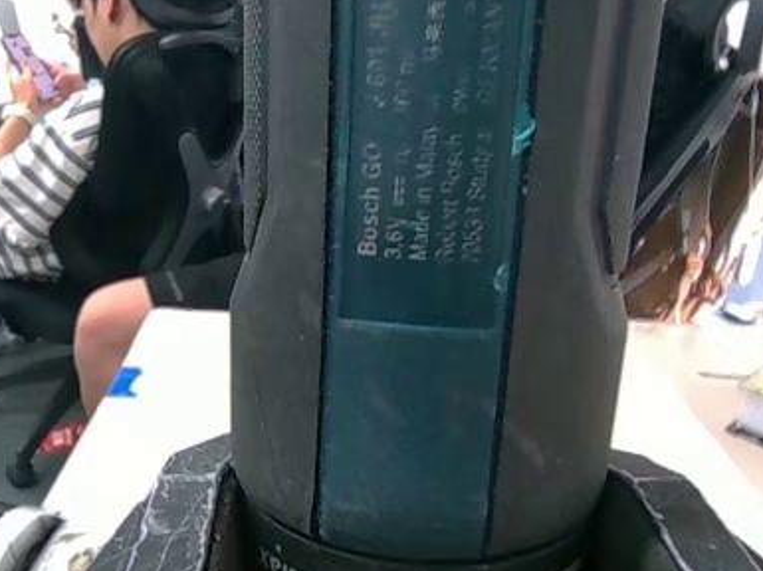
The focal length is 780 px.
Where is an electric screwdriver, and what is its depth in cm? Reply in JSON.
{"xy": [450, 56], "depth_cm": 5.8}
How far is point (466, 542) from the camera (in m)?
0.067
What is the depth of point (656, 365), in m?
0.581
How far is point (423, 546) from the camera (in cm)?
6.7
